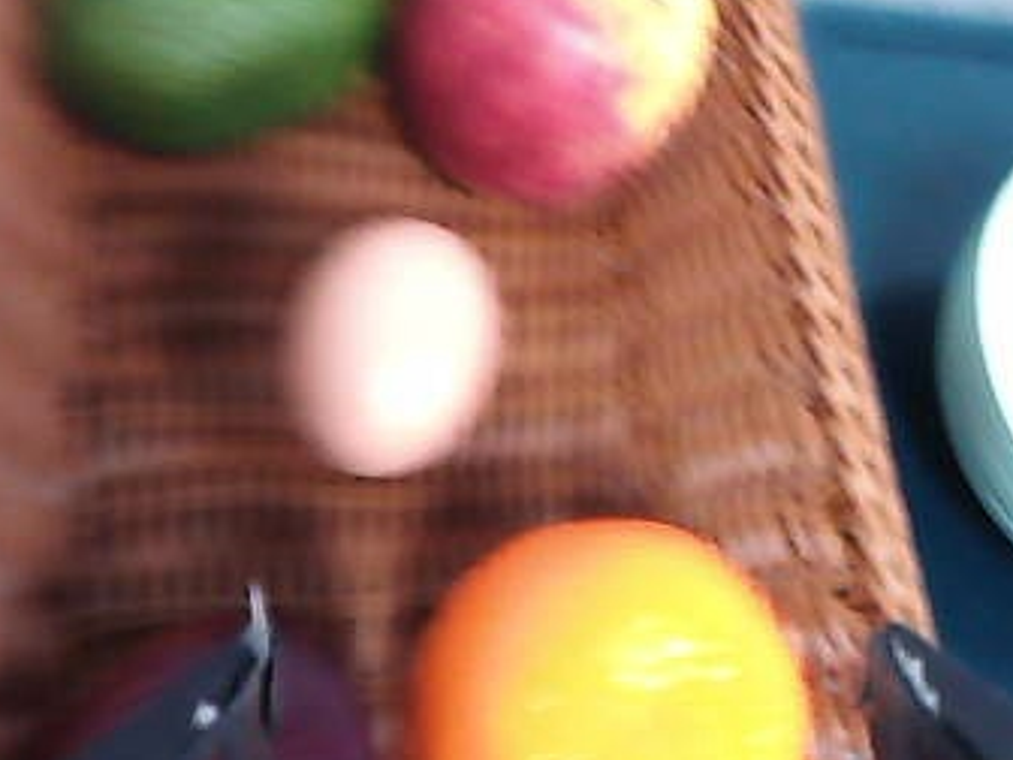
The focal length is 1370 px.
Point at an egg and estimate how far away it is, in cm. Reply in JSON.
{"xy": [390, 330], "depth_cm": 28.8}
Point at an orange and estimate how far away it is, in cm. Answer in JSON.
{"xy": [613, 707], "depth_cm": 24.8}
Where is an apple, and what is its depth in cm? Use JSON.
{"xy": [559, 13], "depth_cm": 29.3}
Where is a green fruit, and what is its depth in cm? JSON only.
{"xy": [218, 13], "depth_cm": 28.4}
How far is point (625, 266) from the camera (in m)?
0.35
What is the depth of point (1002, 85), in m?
0.45
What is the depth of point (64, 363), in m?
0.29
